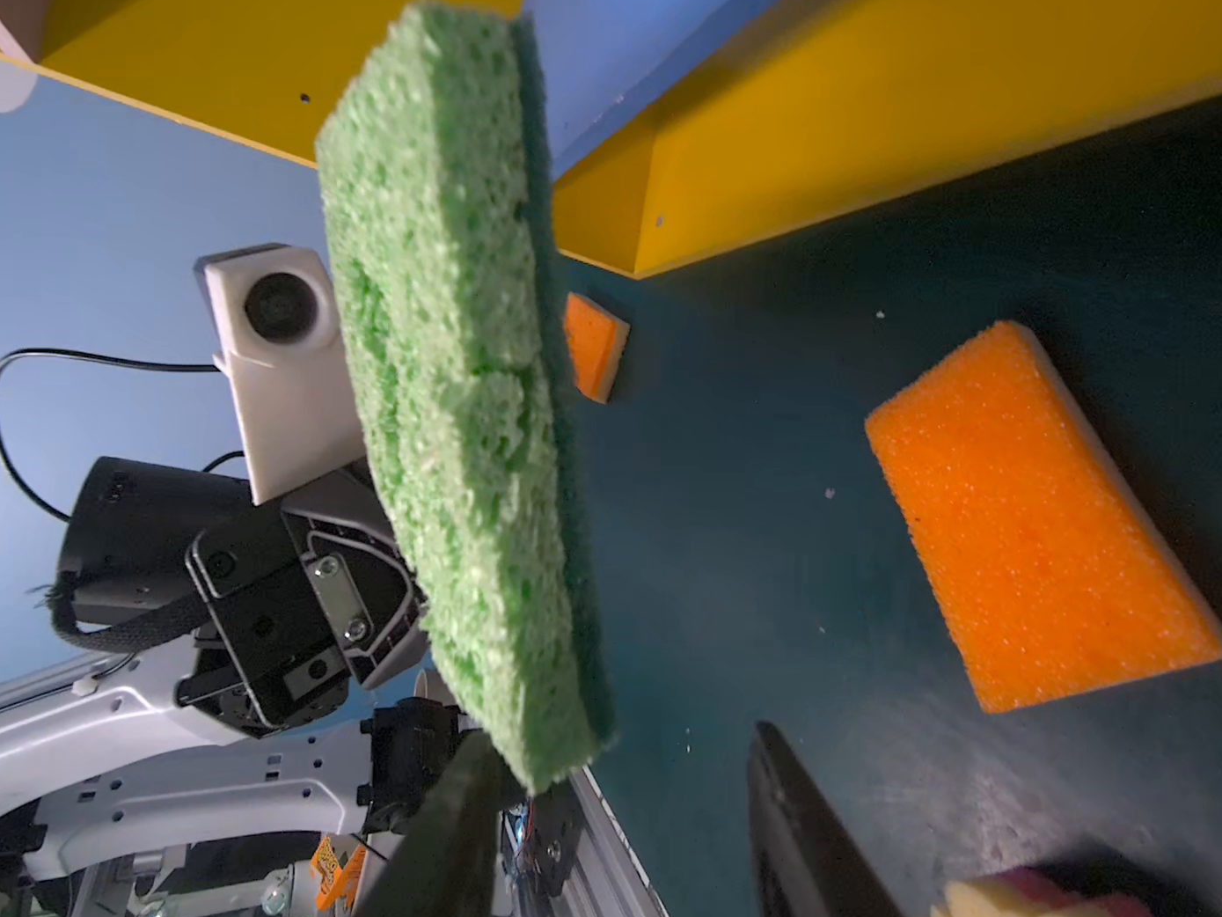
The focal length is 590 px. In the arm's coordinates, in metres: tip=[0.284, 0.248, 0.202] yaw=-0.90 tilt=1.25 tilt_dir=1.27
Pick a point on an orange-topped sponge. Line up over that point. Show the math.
Orange-topped sponge: at (1071, 601)
Where the gripper would land: (1139, 728)
Error right in the picture ≈ 0.002 m
Error up in the picture ≈ 0.034 m
Picture right, in the arm's axes = (cos(yaw), sin(yaw)) = (cos(-0.90), sin(-0.90)) = (0.622, -0.783)
Picture up, in the arm's axes = (-sin(yaw), cos(yaw)) = (0.783, 0.622)
Move = error right · picture right + error up · picture up = 0.002 · (0.622, -0.783) + 0.034 · (0.783, 0.622) = (0.028, 0.020) m
Goal = tip + move = (0.284, 0.248) + (0.028, 0.020) = (0.312, 0.268) m
Length of the move = √(0.028² + 0.020²) = 0.034 m
Lined up before the move (within 0.02 m)? 0.034 ≥ 0.02, so no
